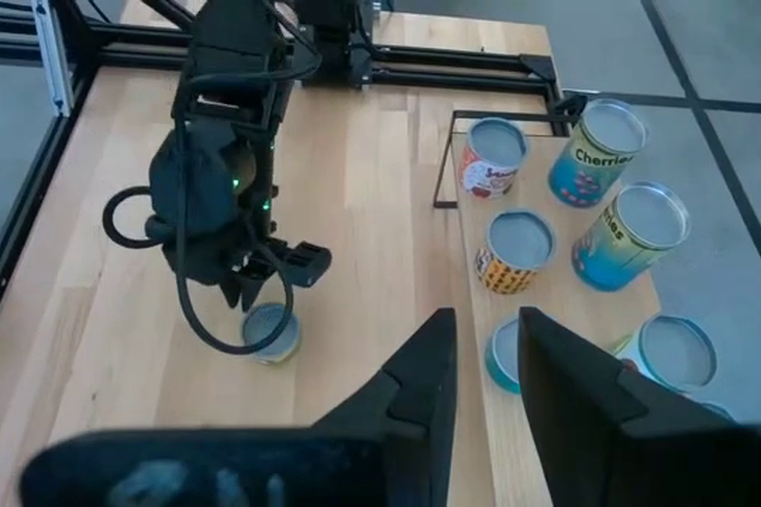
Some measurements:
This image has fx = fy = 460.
### If the gripper were to line up with the tuna can at x=495, y=148, would it shift left or right?
It's right for the tuna can at x=495, y=148.

### if the hand moves 17 cm straight ahead, does it still fall short of the tuna can at x=495, y=148
True or false?
True.

